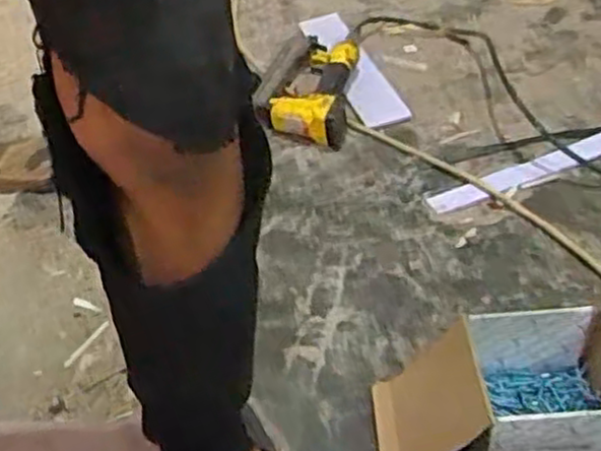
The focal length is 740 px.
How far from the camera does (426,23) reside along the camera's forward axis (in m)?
1.370

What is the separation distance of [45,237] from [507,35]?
2.910ft

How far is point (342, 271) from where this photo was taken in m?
0.944

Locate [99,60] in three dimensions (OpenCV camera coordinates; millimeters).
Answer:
(-91, -75, 330)

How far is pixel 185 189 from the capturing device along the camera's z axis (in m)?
0.393

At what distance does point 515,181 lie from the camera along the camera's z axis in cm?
108.6

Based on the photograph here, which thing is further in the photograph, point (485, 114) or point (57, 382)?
point (485, 114)

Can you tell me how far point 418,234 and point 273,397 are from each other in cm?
31.3

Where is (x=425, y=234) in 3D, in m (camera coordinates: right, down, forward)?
(0.161, 0.012, 0.981)

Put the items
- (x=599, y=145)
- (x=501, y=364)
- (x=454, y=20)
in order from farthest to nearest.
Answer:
(x=454, y=20) → (x=599, y=145) → (x=501, y=364)

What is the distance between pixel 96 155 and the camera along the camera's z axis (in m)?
0.398

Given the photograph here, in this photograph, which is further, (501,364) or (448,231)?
(448,231)

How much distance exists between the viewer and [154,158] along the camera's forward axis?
0.372 metres

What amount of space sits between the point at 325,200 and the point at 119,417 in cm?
41.5

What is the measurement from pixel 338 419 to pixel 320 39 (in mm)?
701

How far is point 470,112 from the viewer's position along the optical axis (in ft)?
3.949

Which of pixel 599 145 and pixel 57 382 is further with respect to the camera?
pixel 599 145

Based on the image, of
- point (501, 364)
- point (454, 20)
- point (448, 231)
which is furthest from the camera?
point (454, 20)

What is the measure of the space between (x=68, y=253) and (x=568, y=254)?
64.8 cm

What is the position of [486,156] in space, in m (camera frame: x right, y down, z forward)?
(0.269, -0.099, 1.116)

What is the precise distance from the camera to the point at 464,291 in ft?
3.020

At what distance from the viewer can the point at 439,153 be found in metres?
1.128

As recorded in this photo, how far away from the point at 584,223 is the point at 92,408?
671 millimetres
